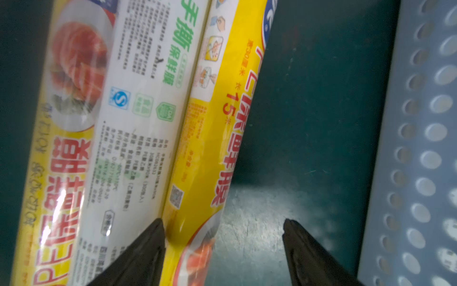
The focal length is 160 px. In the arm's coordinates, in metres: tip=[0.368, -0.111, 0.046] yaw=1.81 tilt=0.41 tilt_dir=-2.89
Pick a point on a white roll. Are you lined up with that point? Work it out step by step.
White roll: pixel (138, 124)
Spot straight below the gripper: (227, 203)
Offset right in the image ≈ -0.043 m
Offset up in the image ≈ 0.059 m
Image right, in the arm's axes = (cos(yaw), sin(yaw)) = (cos(1.81), sin(1.81)) = (-0.237, 0.972)
Image up, in the arm's axes = (-sin(yaw), cos(yaw)) = (-0.972, -0.237)
Move = offset right × image right + offset up × image up = -0.043 × (-0.237, 0.972) + 0.059 × (-0.972, -0.237) = (-0.047, -0.056) m
New position = tip + move = (0.368, -0.111) + (-0.047, -0.056) = (0.321, -0.167) m
Distance to move = √((-0.047)² + (-0.056)²) = 0.073 m
Lined up (within 0.02 m)? 0.073 ≥ 0.02, so no
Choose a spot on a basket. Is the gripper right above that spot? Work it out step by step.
Basket: pixel (412, 157)
Spot straight below the gripper: (227, 203)
Offset right in the image ≈ 0.116 m
Offset up in the image ≈ 0.039 m
Image right, in the arm's axes = (cos(yaw), sin(yaw)) = (cos(1.81), sin(1.81)) = (-0.237, 0.972)
Image up, in the arm's axes = (-sin(yaw), cos(yaw)) = (-0.972, -0.237)
Move = offset right × image right + offset up × image up = 0.116 × (-0.237, 0.972) + 0.039 × (-0.972, -0.237) = (-0.065, 0.104) m
New position = tip + move = (0.368, -0.111) + (-0.065, 0.104) = (0.303, -0.007) m
Distance to move = √((-0.065)² + 0.104²) = 0.123 m
Lined up (within 0.02 m)? 0.123 ≥ 0.02, so no
